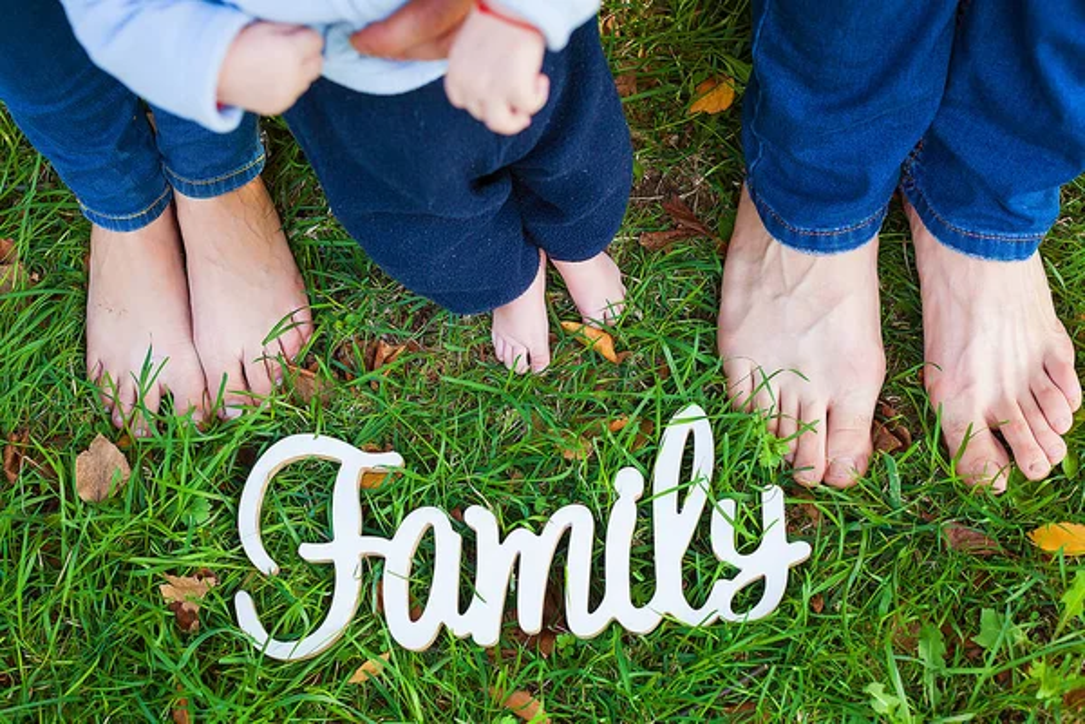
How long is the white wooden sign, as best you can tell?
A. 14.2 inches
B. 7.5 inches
A.
